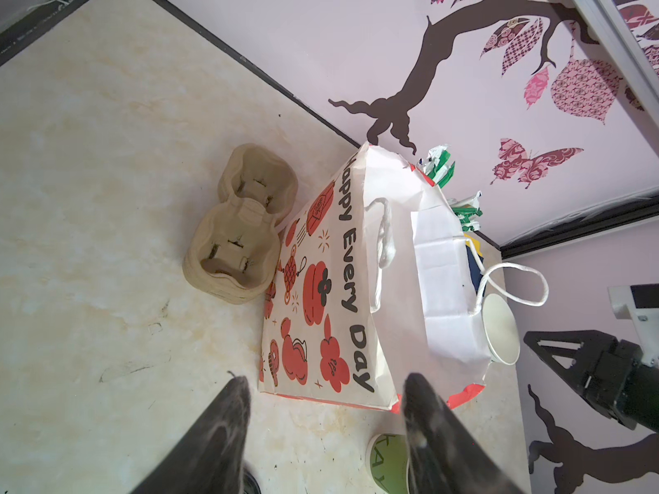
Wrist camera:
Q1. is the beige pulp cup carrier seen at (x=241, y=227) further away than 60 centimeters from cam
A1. No.

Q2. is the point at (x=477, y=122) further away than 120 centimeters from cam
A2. No.

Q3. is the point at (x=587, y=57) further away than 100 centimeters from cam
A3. No.

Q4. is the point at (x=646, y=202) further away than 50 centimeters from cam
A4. Yes.

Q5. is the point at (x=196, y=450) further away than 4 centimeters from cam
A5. Yes.

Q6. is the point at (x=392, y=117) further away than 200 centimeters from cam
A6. No.

